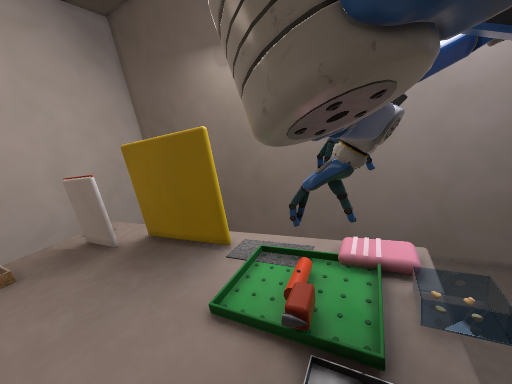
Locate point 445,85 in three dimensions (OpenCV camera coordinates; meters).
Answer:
(1.147, -0.644, 1.288)

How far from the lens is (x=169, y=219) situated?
3.076 feet

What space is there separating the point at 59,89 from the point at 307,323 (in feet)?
9.190

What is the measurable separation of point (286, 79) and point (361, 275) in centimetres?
58.7

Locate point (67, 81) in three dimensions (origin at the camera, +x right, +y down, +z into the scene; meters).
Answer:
(-1.823, -1.068, 2.059)

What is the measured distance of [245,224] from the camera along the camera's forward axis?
2.347 metres

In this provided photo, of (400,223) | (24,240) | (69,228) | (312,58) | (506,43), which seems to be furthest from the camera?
(69,228)

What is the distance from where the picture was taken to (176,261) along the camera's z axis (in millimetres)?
777

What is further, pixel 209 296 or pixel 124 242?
pixel 124 242

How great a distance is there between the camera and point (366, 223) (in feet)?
5.728

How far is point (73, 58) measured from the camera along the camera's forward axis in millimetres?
2104

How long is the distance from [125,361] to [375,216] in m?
1.763

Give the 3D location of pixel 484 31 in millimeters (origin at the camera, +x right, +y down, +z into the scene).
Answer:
(327, -230, 305)

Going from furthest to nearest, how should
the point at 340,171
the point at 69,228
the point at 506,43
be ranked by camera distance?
the point at 69,228
the point at 506,43
the point at 340,171

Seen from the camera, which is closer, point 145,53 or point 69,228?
point 69,228

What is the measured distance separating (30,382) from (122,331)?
0.524ft

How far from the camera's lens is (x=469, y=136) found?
1.307 m

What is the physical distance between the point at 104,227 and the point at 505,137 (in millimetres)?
2210

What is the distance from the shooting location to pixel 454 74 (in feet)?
4.124

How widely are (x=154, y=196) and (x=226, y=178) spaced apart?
4.448 feet

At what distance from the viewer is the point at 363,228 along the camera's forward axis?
1.769 m

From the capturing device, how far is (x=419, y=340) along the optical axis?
37.2 cm
